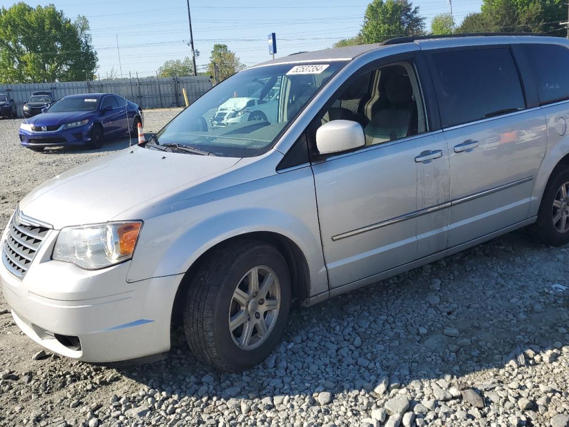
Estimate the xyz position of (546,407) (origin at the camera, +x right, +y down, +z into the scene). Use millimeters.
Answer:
(1401, 1037, 2972)

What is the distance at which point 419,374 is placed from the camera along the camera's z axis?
3343mm

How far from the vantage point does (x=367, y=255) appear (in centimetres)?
388

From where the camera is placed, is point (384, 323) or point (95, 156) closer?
point (384, 323)

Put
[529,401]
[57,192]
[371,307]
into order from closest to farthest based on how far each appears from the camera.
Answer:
[529,401] → [57,192] → [371,307]

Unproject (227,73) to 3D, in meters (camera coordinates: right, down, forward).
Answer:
(-7.68, -18.93, 76.89)

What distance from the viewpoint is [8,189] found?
385 inches

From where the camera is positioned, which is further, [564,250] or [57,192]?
[564,250]

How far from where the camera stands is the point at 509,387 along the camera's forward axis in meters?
3.17

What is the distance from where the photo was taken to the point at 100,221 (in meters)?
3.08

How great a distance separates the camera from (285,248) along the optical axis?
361cm

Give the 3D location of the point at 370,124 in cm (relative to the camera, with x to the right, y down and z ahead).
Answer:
(66, -68, 429)

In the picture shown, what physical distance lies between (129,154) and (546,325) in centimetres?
324

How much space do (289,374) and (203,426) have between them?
0.66 metres

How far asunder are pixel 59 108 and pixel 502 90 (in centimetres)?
1407

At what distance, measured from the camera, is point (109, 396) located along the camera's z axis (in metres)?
3.33

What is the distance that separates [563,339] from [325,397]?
1657 mm

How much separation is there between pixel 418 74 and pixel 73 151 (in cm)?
1283

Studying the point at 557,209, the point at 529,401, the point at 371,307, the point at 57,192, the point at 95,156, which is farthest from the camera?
the point at 95,156

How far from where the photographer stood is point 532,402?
3007 mm

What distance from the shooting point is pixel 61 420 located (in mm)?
3138

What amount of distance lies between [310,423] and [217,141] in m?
1.97

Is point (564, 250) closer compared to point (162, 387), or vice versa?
point (162, 387)
